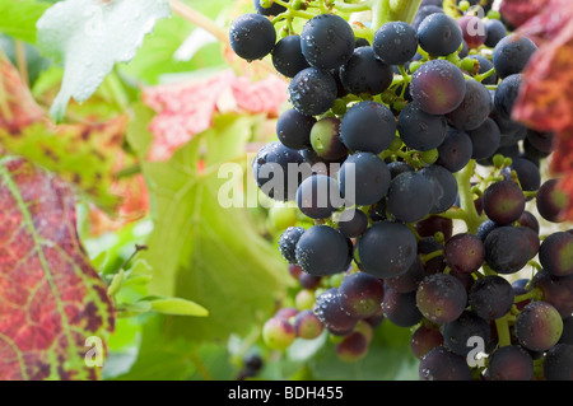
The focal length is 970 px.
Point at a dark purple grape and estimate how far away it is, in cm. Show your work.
Location: (278, 171)
Edges: (270, 143), (285, 200)
Span in pixels = √((285 − 270)² + (200 − 143)²) = 59 px
Actual span ≈ 1.5 cm
Depth = focal length × actual span / span in pixels = 970 × 1.5 / 59 = 24.7 cm
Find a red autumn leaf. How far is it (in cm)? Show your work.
Location: (204, 105)
Edges: (149, 126), (285, 82)
Span in pixels = √((285 − 149)² + (126 − 82)²) = 143 px
Actual span ≈ 5.3 cm
Depth = focal length × actual span / span in pixels = 970 × 5.3 / 143 = 36.0 cm
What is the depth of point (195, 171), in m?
0.374
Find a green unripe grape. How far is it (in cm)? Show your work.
Location: (352, 348)
Edges: (339, 358), (366, 339)
Span in pixels = √((366 − 339)² + (358 − 339)²) = 33 px
Actual span ≈ 1.0 cm
Depth = focal length × actual span / span in pixels = 970 × 1.0 / 33 = 29.4 cm
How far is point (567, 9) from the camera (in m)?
0.186
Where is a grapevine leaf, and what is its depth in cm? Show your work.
Location: (210, 237)
Edges: (195, 138), (223, 339)
Span in pixels = √((223 − 195)² + (339 − 138)²) = 203 px
Actual span ≈ 7.9 cm
Depth = focal length × actual span / span in pixels = 970 × 7.9 / 203 = 37.7 cm
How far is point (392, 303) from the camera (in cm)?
24.5
